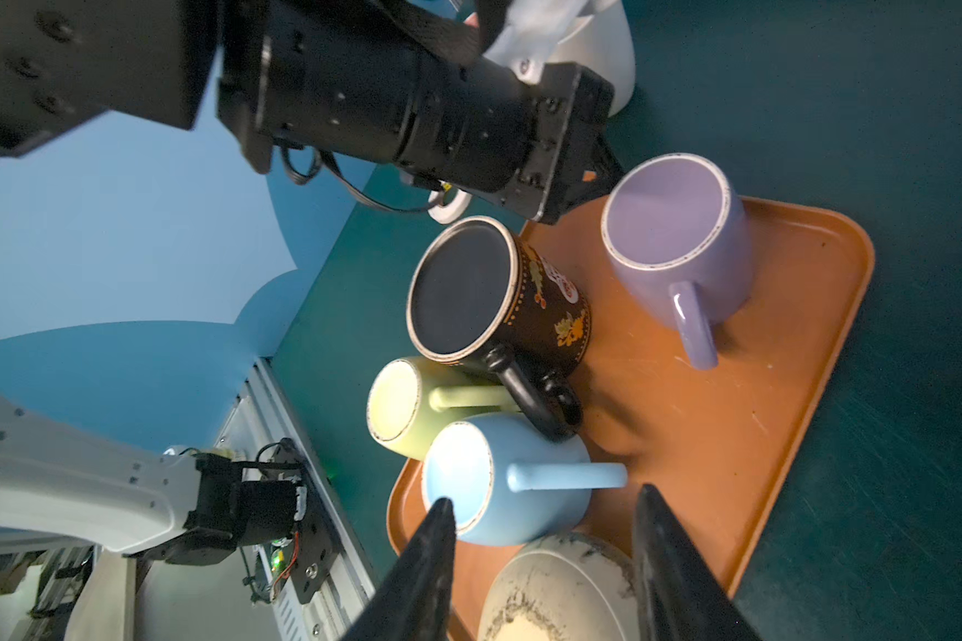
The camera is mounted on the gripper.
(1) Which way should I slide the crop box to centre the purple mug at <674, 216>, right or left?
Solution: Right
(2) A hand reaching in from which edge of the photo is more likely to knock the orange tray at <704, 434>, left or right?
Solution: Right
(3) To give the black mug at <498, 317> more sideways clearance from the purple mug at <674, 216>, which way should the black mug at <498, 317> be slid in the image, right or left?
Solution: Left
